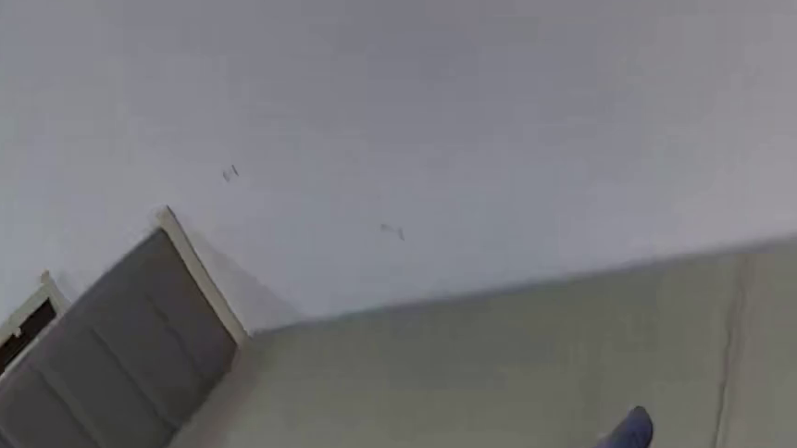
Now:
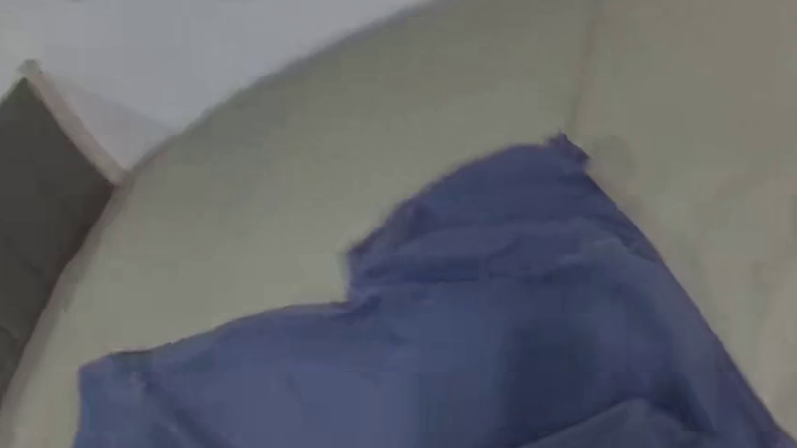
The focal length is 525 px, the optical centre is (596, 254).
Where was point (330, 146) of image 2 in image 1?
out of view
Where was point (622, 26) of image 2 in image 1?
[753, 402]
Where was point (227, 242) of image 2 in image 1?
out of view
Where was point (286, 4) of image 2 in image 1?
[436, 248]
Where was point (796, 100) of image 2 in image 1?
out of view
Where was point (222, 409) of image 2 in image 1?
out of view
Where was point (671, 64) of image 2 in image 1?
out of view
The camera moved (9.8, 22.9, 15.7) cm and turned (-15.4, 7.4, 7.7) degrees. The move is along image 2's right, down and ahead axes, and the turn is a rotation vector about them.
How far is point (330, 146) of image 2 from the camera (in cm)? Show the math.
In image 1: out of view, so can't triangulate
Estimated depth ≈ 53.8 cm
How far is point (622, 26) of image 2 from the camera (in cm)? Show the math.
In image 1: (753, 402)
Lens distortion: too large to triangulate
Estimated depth ≈ 52.1 cm
